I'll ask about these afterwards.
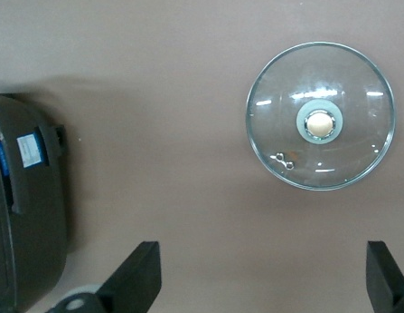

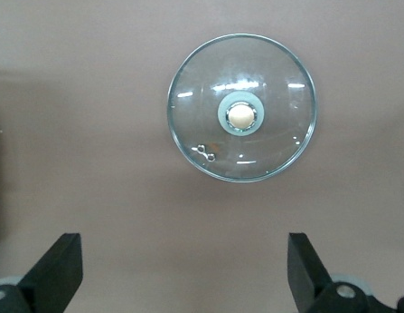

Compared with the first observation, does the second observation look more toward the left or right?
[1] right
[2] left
1
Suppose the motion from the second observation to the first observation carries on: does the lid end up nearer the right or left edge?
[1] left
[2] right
2
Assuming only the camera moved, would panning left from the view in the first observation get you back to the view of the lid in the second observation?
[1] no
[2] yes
1
